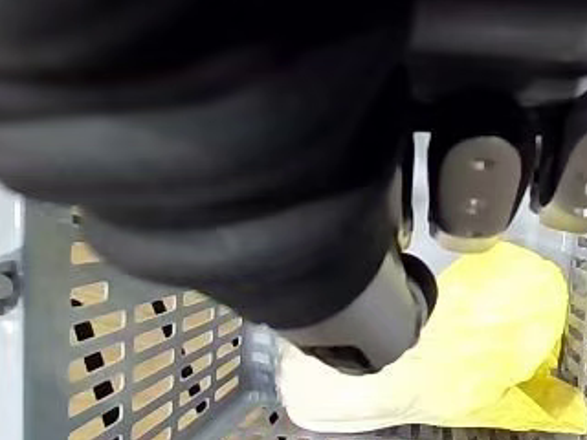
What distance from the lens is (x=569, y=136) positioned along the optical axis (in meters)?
0.08

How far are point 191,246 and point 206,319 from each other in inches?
12.72

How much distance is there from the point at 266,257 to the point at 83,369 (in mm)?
247

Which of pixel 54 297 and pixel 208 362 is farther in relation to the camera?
pixel 208 362

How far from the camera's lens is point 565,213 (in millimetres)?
94

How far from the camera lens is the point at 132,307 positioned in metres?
0.30

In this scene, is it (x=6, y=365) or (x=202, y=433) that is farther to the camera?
(x=202, y=433)

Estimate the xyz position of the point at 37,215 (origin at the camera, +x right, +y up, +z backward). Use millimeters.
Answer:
(-103, 1, -248)

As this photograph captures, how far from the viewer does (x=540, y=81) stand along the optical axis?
0.07 m

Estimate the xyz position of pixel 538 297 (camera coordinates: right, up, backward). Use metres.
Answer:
(0.149, -0.047, -0.319)

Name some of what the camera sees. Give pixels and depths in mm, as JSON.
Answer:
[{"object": "yellow vegetable", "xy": [457, 345], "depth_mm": 329}]

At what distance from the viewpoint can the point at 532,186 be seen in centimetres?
9.8

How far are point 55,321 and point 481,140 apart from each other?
22.5 centimetres

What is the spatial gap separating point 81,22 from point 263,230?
26mm

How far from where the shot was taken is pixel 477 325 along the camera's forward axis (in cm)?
32.8

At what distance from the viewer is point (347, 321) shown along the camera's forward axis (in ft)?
0.28

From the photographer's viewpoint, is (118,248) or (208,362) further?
(208,362)

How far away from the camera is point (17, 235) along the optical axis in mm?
242
